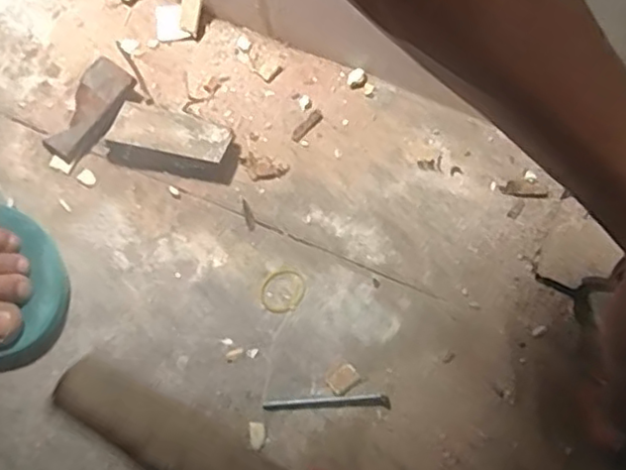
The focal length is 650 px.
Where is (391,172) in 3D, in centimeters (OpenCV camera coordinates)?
(5.7, -4.5, 46.6)

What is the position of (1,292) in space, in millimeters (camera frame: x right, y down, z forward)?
(-199, 36, 413)

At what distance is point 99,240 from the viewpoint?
17.83 inches

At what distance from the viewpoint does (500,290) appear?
424 millimetres

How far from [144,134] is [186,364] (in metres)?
0.167

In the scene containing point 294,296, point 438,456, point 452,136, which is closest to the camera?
point 438,456

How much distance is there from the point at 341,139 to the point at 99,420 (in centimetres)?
26.7

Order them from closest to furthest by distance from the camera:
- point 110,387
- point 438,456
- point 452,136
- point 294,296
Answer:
point 110,387 < point 438,456 < point 294,296 < point 452,136

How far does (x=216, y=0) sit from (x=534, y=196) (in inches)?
11.37

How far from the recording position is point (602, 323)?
411 mm

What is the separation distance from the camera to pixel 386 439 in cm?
38.6

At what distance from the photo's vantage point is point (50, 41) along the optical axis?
53.3 centimetres

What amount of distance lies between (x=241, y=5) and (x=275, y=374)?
287 millimetres

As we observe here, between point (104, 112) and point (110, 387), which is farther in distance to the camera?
point (104, 112)

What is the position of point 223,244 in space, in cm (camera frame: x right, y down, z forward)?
(-6.2, 0.6, 44.7)

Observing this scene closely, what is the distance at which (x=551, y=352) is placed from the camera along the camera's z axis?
405 mm

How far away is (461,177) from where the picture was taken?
46.1cm

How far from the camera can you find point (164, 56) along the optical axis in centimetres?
52.1

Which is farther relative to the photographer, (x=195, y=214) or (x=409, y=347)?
(x=195, y=214)

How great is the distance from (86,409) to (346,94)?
30.0cm

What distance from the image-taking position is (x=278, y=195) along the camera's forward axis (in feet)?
1.521

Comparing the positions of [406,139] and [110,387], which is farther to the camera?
[406,139]

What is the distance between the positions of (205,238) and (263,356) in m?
0.095
